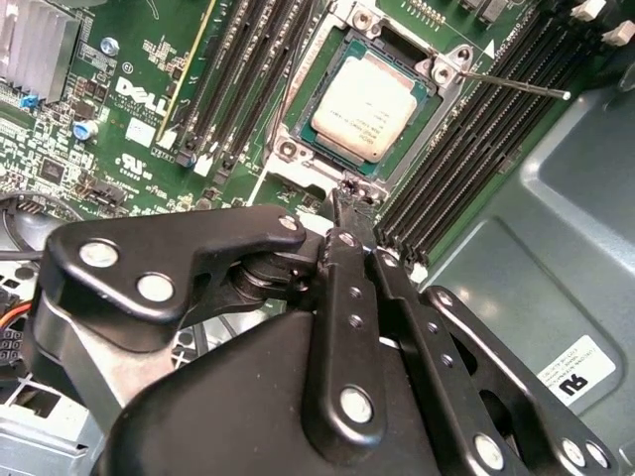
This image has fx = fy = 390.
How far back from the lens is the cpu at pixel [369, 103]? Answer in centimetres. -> 19.0 centimetres
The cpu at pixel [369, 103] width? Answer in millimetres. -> 43 millimetres
